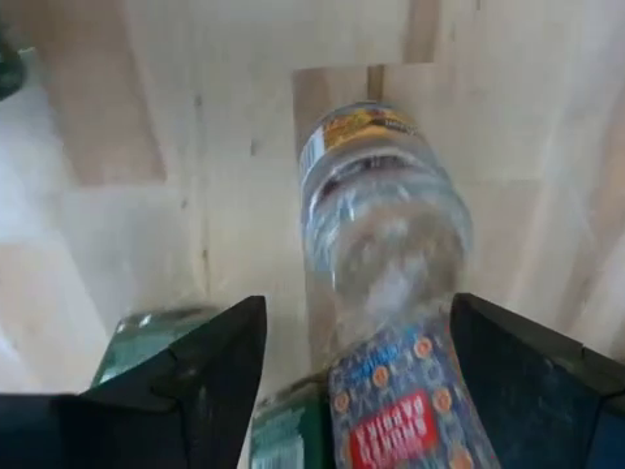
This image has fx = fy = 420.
Should the hand be moved left or right to match up with the green-lidded jar at 292,444?
[A] right [B] left
Answer: B
if the hand moves 0.03 metres straight ahead, does it still fall short of the green-lidded jar at 292,444
[A] No [B] Yes
Answer: B
Identify whether the end effector should move up or down in the wrist image to point at the green-lidded jar at 292,444.
[A] up [B] down
Answer: B
